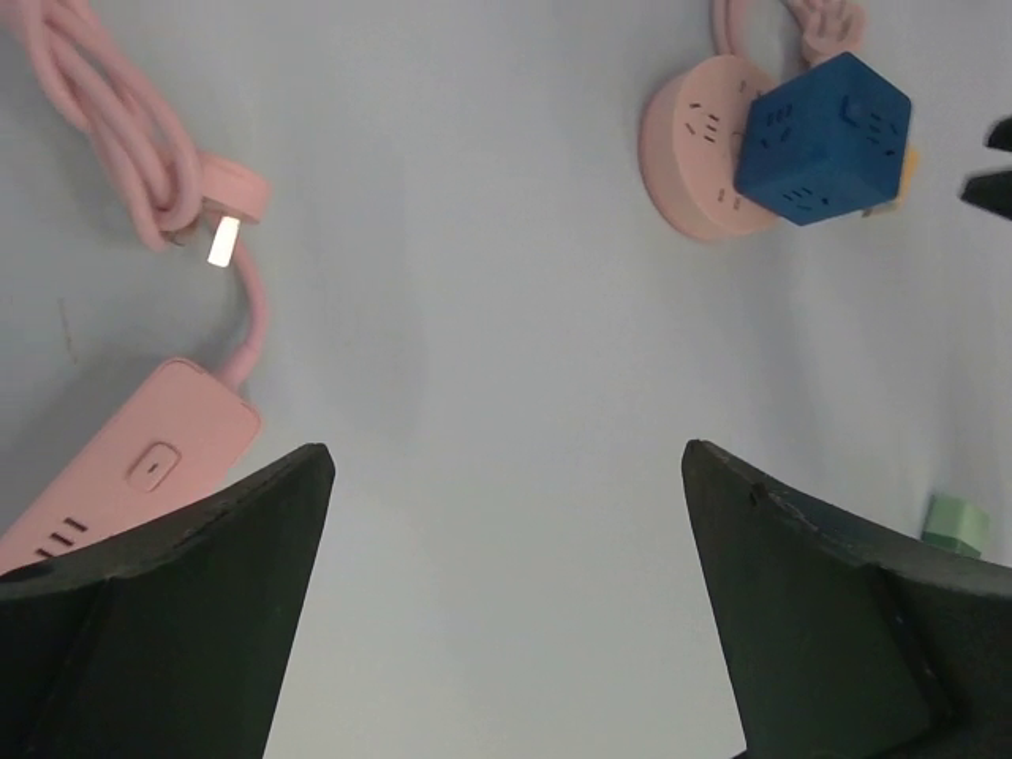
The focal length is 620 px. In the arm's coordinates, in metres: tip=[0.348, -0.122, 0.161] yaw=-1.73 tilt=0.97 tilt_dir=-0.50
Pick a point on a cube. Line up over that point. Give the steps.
Cube: pixel (824, 146)
Going straight down, the gripper lands at: (363, 427)
Error right in the image ≈ 0.205 m
Error up in the image ≈ 0.135 m
Image right, in the arm's axes = (cos(yaw), sin(yaw)) = (cos(-1.73), sin(-1.73)) = (-0.159, -0.987)
Image up, in the arm's axes = (-sin(yaw), cos(yaw)) = (0.987, -0.159)
Move = error right * image right + error up * image up = 0.205 * (-0.159, -0.987) + 0.135 * (0.987, -0.159) = (0.101, -0.224) m
Target = tip + move = (0.348, -0.122) + (0.101, -0.224) = (0.449, -0.346) m
Length of the move = sqrt(0.101^2 + (-0.224)^2) = 0.246 m
Lined up before the move (within 0.02 m)? 0.246 >= 0.02, so no
